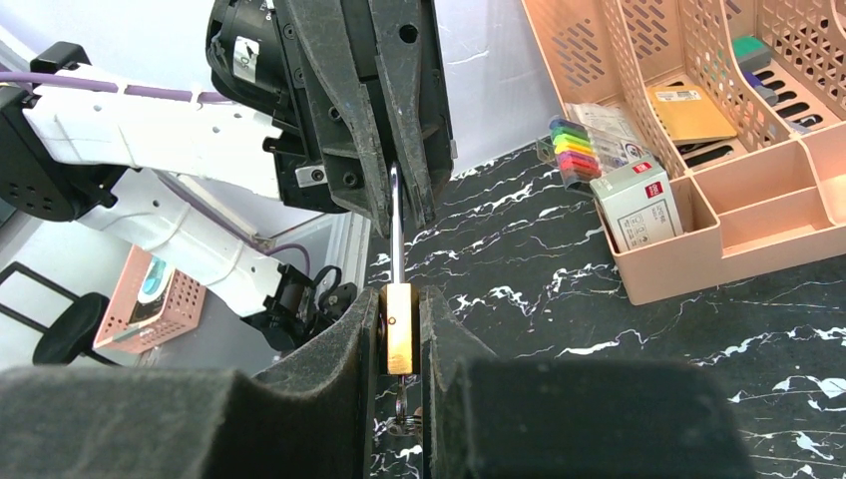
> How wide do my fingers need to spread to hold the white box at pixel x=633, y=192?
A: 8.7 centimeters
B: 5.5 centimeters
B
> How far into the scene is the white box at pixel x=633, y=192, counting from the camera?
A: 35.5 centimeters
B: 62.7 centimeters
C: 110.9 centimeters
A
